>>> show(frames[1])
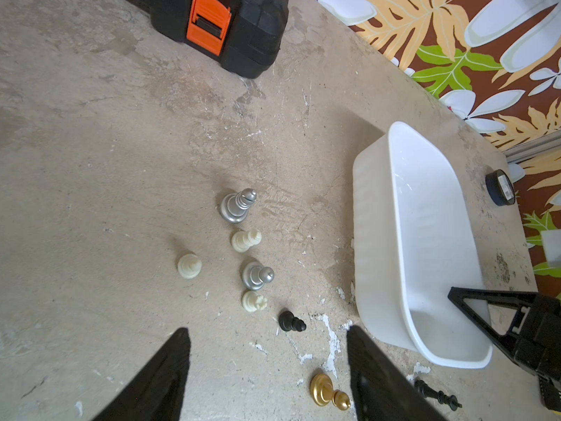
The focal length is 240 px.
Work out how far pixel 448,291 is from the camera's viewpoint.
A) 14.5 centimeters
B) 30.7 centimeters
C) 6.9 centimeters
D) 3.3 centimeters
B
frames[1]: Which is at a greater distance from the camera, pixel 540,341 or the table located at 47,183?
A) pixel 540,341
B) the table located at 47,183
A
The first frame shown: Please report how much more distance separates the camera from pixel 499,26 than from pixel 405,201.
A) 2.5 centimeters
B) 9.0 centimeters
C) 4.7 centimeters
B
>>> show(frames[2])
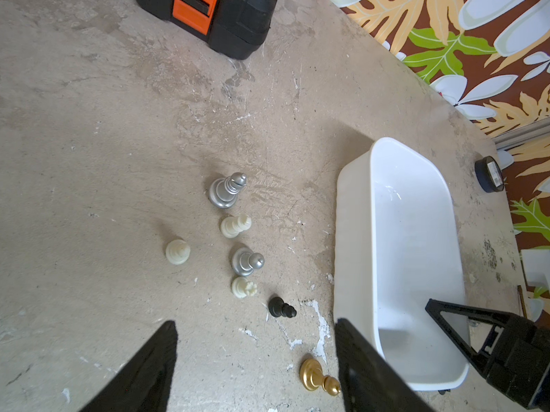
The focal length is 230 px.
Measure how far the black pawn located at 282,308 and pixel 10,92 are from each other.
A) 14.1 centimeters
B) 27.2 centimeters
B
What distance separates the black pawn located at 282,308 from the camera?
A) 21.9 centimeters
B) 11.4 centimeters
A
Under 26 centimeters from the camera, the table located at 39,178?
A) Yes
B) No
A
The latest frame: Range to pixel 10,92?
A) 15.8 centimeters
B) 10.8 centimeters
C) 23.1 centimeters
A
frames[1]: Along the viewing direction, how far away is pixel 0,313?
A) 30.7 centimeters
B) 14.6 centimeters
B
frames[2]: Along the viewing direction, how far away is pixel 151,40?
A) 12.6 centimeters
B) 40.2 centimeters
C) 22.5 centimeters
C
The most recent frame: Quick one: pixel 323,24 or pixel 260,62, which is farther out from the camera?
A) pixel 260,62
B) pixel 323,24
B
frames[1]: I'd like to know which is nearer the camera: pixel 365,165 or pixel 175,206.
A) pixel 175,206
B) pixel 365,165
A
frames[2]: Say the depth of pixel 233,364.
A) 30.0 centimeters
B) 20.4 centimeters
B
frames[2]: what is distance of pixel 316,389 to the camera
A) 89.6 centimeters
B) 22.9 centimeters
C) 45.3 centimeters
B
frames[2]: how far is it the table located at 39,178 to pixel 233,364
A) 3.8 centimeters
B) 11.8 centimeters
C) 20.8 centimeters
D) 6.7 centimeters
C
